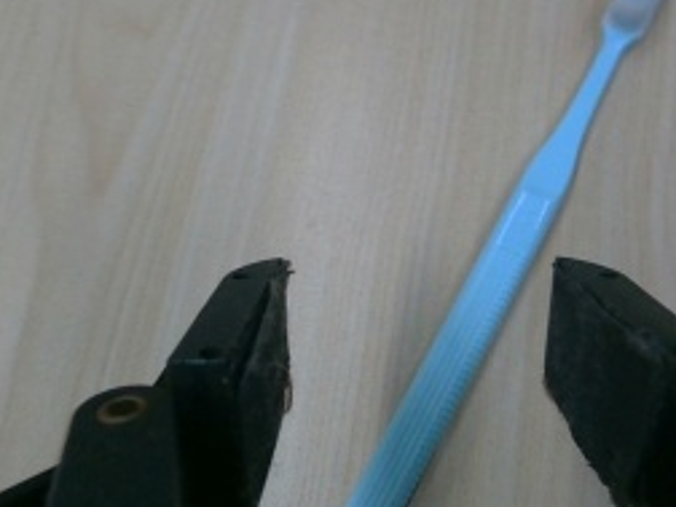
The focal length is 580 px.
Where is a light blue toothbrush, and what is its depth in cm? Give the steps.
Location: (502, 293)
Edge pixels: (490, 236), (532, 258)
Apparent size = √((532 − 490)² + (258 − 236)²) = 47 px
Physical size ≈ 1.3 cm
Distance = focal length × physical size ÷ apparent size = 580 × 1.3 ÷ 47 = 16.0 cm
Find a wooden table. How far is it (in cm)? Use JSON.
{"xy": [46, 100], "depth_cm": 19.3}
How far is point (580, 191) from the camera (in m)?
0.16
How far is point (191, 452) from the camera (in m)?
0.07
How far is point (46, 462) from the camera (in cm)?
16.1
